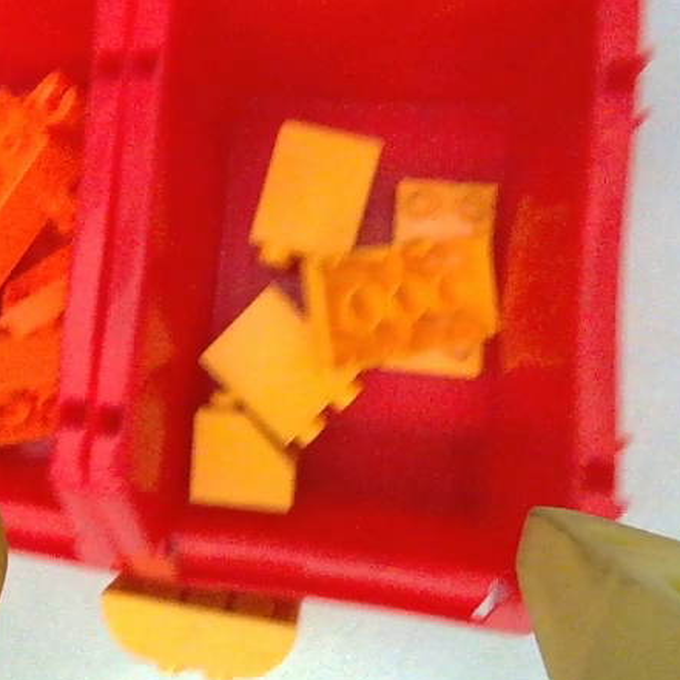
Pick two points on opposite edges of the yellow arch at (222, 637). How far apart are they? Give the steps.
Actual span ≈ 6.1 cm
Opposite edges: (103, 620), (293, 647)
Span in pixels = √((293 − 103)² + (647 − 620)²) = 192 px
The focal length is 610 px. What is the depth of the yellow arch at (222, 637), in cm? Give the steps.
Depth = focal length × actual span / span in pixels = 610 × 6.1 / 192 = 19.4 cm
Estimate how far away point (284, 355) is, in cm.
18.4
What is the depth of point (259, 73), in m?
0.203
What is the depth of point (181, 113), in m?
0.163
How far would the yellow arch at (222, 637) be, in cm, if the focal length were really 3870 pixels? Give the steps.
Depth = focal length × actual span / span in pixels = 3870 × 6.1 / 192 = 123.0 cm
